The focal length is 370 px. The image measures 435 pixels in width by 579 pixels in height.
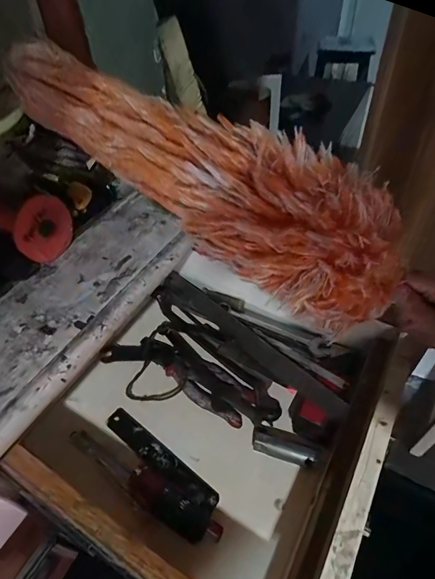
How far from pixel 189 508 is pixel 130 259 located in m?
0.28

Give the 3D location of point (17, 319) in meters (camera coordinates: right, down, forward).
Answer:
(-0.211, 0.031, 0.386)

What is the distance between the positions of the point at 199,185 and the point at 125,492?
1.011ft

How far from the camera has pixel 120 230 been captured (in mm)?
477

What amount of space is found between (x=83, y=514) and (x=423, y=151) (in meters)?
0.42

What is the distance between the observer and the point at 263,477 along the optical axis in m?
0.39

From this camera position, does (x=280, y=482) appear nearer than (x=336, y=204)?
No

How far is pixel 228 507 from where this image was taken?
0.38 metres

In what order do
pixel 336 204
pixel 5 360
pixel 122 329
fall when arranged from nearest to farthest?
1. pixel 336 204
2. pixel 5 360
3. pixel 122 329

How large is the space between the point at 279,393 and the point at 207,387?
8.9cm

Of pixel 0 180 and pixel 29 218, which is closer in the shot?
pixel 29 218

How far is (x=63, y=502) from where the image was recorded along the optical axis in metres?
0.31

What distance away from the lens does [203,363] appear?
0.48 meters

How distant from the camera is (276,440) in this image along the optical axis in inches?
15.86

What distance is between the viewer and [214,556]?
1.125 ft

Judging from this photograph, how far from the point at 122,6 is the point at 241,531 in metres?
0.61

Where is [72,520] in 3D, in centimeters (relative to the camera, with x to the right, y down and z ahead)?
(-12.0, 19.2, 30.4)

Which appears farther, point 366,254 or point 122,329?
point 122,329

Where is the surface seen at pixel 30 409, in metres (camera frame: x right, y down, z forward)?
(-0.167, 0.107, 0.325)

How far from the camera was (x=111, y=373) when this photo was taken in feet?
1.58

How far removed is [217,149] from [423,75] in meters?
0.14

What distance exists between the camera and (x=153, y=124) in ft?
0.91

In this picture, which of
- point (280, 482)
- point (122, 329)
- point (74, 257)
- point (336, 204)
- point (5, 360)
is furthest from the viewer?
point (122, 329)
